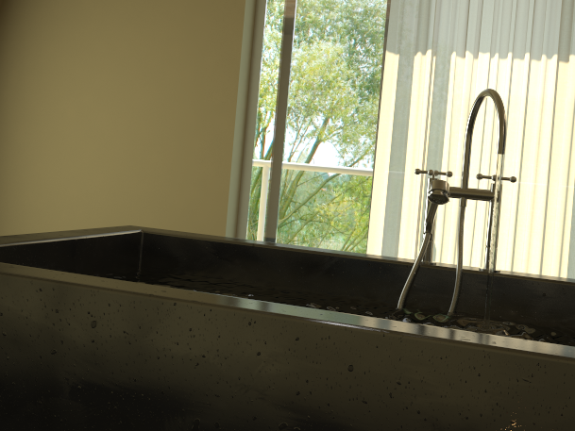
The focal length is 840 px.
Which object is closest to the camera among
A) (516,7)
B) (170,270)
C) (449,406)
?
(449,406)

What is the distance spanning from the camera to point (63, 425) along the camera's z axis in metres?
1.43

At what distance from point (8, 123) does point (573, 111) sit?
3.37 metres

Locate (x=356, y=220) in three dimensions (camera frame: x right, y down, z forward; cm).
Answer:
(39, 2, 471)

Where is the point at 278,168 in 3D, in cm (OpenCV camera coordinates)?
(-5, -27, 485)

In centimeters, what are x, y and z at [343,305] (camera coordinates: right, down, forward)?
(14, 23, 217)

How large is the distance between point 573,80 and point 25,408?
341cm

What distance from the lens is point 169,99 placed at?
488cm

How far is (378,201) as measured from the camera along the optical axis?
175 inches

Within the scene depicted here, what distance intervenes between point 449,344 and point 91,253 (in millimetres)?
1251

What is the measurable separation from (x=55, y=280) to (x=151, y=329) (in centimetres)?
20

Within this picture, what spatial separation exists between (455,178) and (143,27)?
2042mm

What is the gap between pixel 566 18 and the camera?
4110 millimetres

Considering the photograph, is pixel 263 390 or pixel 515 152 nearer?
pixel 263 390

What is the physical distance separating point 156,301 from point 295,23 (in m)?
3.66

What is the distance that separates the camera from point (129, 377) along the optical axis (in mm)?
1385

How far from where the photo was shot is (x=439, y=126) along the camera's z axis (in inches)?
171

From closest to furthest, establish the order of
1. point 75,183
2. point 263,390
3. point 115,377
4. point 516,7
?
point 263,390 → point 115,377 → point 516,7 → point 75,183

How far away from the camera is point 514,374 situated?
1.19m

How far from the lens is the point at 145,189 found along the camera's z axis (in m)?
4.94

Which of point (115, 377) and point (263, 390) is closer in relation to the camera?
point (263, 390)

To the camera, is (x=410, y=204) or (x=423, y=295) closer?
(x=423, y=295)

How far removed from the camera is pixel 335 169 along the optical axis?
4.74 meters
